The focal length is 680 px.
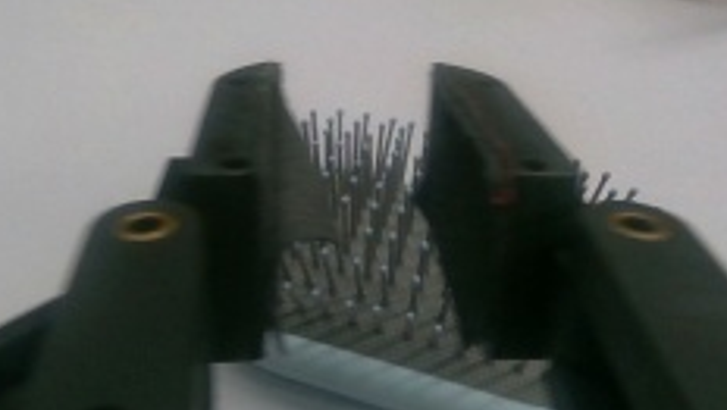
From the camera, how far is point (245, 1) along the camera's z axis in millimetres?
315

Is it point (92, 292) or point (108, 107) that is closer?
point (92, 292)

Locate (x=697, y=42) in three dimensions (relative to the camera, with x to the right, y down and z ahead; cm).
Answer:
(15.5, -7.6, 32.2)

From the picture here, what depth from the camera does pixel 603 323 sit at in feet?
0.23

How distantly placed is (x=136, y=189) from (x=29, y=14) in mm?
135

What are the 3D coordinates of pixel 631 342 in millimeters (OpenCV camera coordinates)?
(25, 13, 66)

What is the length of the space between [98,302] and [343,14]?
0.27m

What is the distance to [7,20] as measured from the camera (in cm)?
28.1

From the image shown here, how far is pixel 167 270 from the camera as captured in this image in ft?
0.23

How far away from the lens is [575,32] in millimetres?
319

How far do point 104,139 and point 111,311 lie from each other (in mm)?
179

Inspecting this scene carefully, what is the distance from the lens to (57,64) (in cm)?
26.0

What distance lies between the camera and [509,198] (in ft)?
0.28

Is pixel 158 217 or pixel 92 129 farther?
pixel 92 129

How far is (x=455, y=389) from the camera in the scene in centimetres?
15.3

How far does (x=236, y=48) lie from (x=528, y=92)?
12.1 cm

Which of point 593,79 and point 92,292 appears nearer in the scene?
point 92,292

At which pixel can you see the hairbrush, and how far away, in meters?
[361, 261], 0.147 meters
